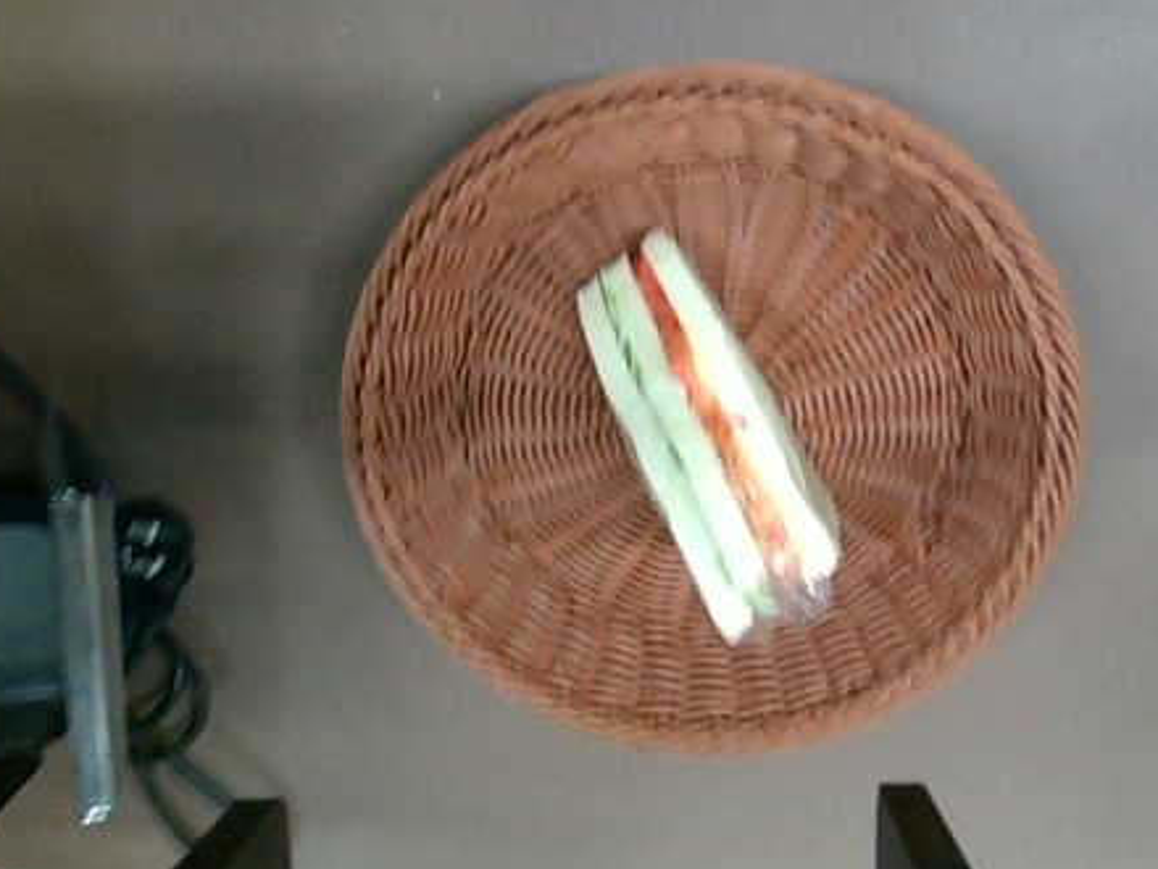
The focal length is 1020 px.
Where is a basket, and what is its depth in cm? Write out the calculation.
Pixel: (932, 314)
Endpoints: (340, 408), (1082, 408)
Size in the image = 1082 - 340 = 742 px
Physical size: about 28.9 cm
Distance = focal length * physical size / size in the image = 1020 * 28.9 / 742 = 39.7 cm
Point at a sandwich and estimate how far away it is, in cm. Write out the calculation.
Pixel: (701, 446)
Endpoints: (639, 466), (772, 402)
Size in the image = sqrt((772 - 639)^2 + (466 - 402)^2) = 148 px
Physical size: about 5.3 cm
Distance = focal length * physical size / size in the image = 1020 * 5.3 / 148 = 36.5 cm
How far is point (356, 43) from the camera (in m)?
0.40
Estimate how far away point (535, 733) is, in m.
0.52
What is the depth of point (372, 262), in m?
0.43
